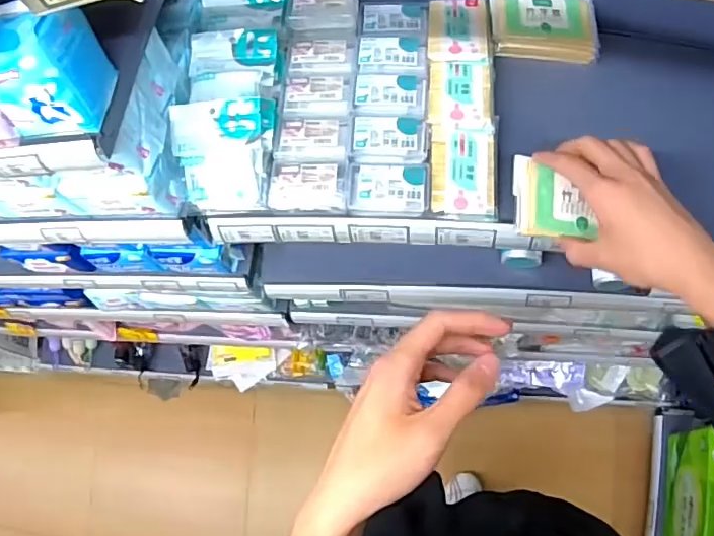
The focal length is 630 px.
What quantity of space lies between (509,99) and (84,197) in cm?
47.9

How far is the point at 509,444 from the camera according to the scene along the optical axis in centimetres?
148.9

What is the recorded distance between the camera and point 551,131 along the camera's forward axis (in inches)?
26.57

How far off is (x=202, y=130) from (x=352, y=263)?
1.079ft

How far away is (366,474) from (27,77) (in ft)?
1.23

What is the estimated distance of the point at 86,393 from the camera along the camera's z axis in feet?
5.41

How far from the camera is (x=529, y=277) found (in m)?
0.84

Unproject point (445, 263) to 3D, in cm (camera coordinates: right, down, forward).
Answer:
(12.1, -0.8, 85.6)

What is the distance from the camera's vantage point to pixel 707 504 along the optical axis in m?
1.12

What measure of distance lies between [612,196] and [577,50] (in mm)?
317

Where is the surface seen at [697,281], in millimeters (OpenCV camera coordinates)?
(238, 1, 395)

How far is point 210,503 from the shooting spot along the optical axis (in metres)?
1.64

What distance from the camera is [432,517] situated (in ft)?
1.98

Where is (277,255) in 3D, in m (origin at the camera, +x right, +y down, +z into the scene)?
(-0.114, -0.019, 0.913)

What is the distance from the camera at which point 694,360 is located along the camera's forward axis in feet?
1.33

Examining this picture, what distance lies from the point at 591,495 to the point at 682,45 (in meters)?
1.24

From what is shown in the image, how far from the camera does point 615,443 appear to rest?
1.50 meters
